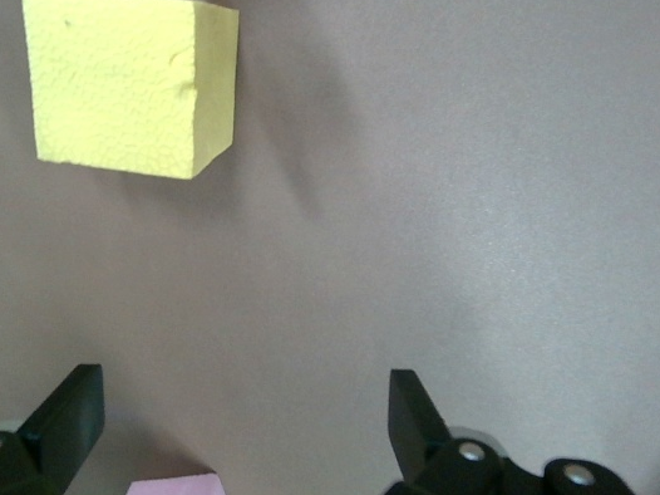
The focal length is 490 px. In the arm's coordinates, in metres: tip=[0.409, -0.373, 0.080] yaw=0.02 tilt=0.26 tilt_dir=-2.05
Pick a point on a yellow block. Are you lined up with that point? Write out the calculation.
Yellow block: pixel (129, 79)
Where the gripper would land: (278, 278)
Error right in the picture ≈ -0.040 m
Error up in the picture ≈ 0.102 m
Picture right, in the arm's axes = (cos(yaw), sin(yaw)) = (cos(0.02), sin(0.02)) = (1.000, 0.020)
Picture up, in the arm's axes = (-sin(yaw), cos(yaw)) = (-0.020, 1.000)
Move = error right × picture right + error up × picture up = -0.040 × (1.000, 0.020) + 0.102 × (-0.020, 1.000) = (-0.042, 0.101) m
Target = tip + move = (0.409, -0.373) + (-0.042, 0.101) = (0.367, -0.272) m
Length of the move = √((-0.042)² + 0.101²) = 0.109 m
Lined up (within 0.02 m)? 0.109 ≥ 0.02, so no
